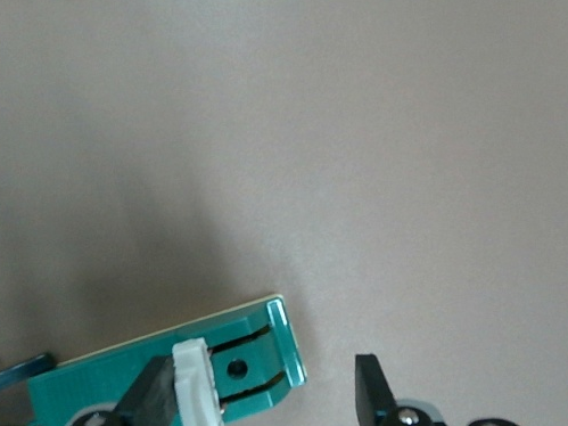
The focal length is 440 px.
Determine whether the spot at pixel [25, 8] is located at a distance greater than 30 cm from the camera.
no
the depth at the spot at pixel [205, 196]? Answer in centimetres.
23.9 cm
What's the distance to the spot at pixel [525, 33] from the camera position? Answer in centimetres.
27.4 cm
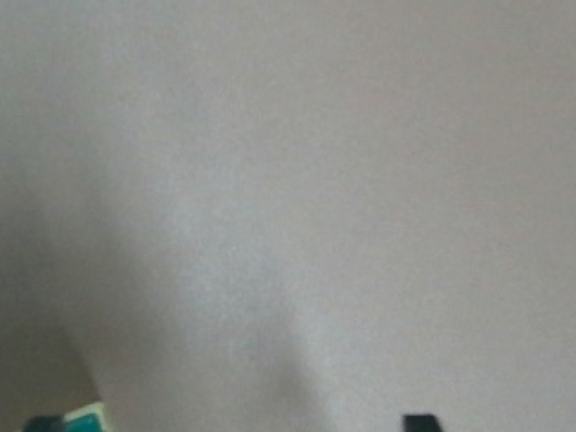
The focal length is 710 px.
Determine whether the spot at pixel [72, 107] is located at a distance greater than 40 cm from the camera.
no
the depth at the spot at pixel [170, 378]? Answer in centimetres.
22.2 cm
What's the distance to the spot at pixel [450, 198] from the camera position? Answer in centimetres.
24.8 cm
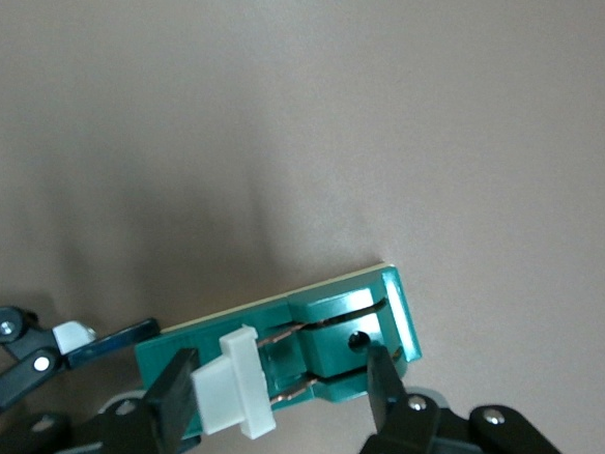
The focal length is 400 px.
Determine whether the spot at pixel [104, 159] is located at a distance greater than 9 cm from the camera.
yes
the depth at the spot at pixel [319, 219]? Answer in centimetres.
20.4 cm
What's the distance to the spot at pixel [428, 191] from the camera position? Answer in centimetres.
20.8 cm
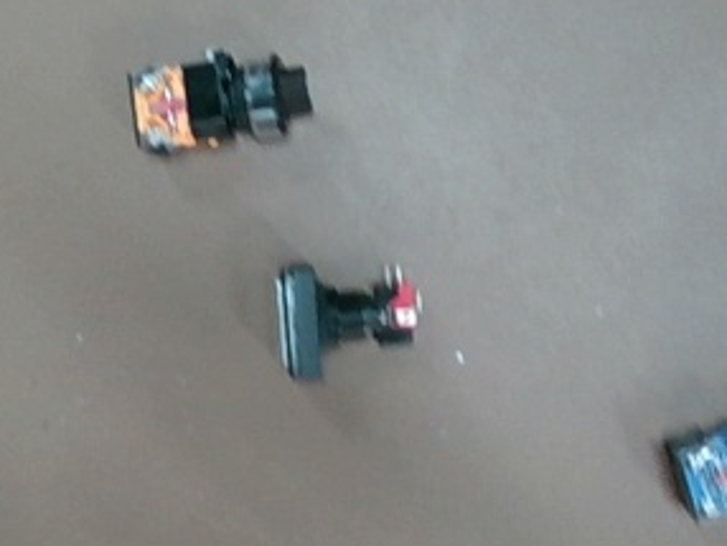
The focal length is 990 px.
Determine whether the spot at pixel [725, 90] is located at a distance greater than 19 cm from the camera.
yes
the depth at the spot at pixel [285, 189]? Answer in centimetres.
46.2 cm
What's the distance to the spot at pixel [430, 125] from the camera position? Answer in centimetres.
46.0 cm
